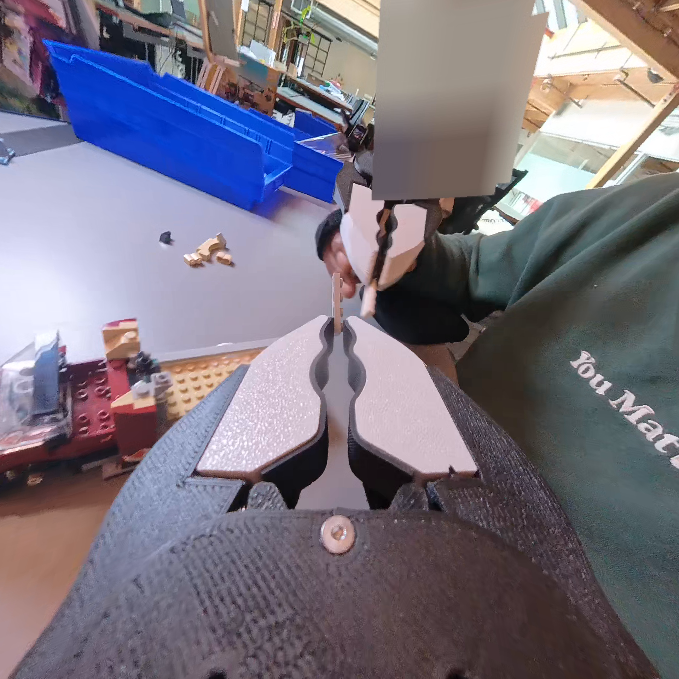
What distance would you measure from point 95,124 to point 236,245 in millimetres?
282

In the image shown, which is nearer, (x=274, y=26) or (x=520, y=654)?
(x=520, y=654)

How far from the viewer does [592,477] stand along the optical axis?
208mm

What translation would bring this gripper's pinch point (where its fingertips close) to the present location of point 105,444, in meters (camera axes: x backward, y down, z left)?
(0.002, 0.062, 0.116)

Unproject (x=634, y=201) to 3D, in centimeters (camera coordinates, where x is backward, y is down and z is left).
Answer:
(-26.6, -12.9, -27.5)

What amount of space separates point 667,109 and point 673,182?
20.267ft

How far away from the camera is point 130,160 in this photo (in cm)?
43.7

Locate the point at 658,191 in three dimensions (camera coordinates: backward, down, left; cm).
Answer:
(-25.8, -13.4, -28.9)

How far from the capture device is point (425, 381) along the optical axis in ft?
0.292

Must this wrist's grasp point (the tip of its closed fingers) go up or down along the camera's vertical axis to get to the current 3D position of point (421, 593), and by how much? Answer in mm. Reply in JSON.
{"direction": "down", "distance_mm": 48}

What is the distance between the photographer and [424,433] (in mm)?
73

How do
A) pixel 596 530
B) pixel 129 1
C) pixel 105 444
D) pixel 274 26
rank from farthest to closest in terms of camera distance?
pixel 274 26, pixel 129 1, pixel 596 530, pixel 105 444

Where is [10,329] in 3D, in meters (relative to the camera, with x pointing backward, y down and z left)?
(-0.190, -0.007, 0.220)

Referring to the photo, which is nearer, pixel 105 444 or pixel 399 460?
pixel 399 460

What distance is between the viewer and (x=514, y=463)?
0.066 meters

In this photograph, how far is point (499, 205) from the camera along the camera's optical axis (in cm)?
459.6

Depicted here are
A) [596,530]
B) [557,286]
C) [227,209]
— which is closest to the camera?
[596,530]

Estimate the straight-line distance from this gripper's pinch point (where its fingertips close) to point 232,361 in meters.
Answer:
0.112

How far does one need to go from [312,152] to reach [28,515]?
2.411 ft

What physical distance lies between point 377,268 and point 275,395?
0.137 meters

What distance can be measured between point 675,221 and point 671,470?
0.644 feet

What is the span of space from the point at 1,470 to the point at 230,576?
0.152 metres

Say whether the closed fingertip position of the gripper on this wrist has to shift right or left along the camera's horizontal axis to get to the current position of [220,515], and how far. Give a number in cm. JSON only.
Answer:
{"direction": "left", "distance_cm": 2.3}

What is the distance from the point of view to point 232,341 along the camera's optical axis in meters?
0.257

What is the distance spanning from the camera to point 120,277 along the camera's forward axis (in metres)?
0.260

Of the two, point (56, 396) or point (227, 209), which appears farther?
point (227, 209)

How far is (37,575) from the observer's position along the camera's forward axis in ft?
0.400
